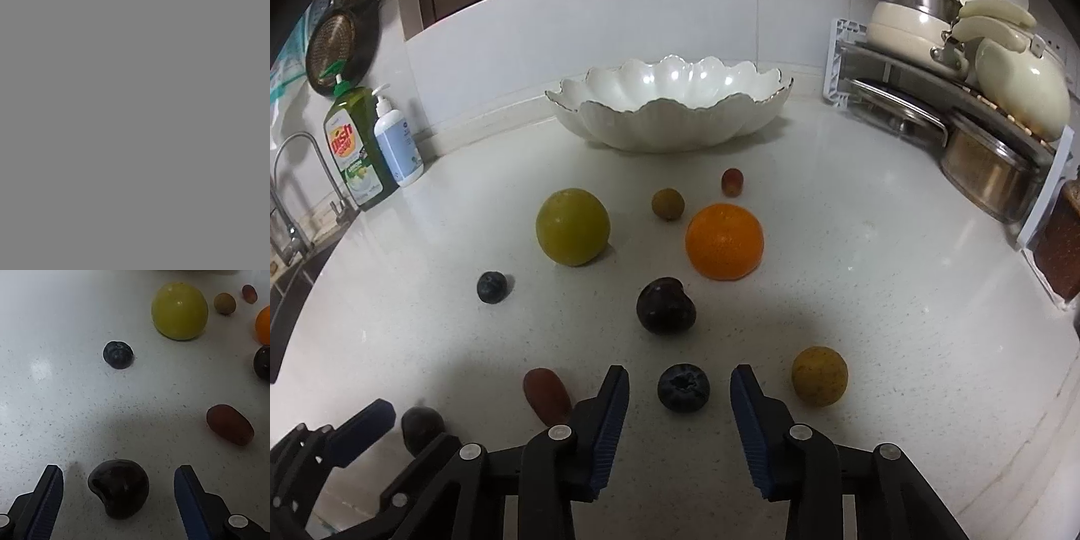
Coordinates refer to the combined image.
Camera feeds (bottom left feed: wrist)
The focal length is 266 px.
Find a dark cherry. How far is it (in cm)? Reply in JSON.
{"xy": [119, 494], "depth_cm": 11.5}
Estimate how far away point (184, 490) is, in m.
0.10
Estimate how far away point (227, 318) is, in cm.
24.3
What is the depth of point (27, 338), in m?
0.22
